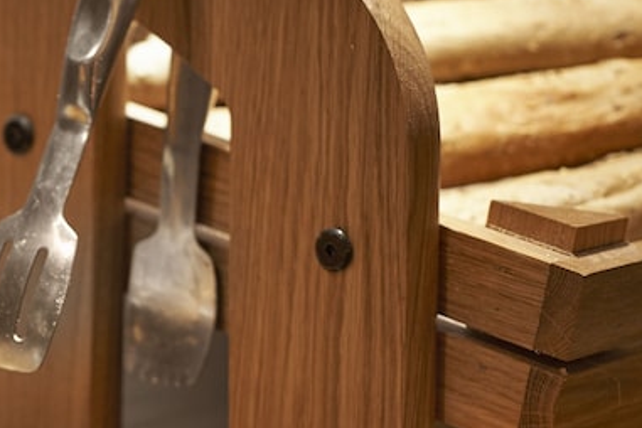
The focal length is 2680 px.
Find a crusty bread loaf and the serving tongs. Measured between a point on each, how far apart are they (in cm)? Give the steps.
Crusty bread loaf: at (541, 29), depth ≈ 164.1 cm
Serving tongs: at (174, 253), depth ≈ 147.9 cm
Offset in the image plane ≈ 28.2 cm
Depth offset = 164.1 - 147.9 = 16.2 cm
Straight-line distance = √(offset in the image plane² + depth offset²) = √(28.2² + 16.2²) = 32.5 cm
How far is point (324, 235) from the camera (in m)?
1.366
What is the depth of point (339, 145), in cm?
135.3
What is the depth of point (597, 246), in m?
1.337
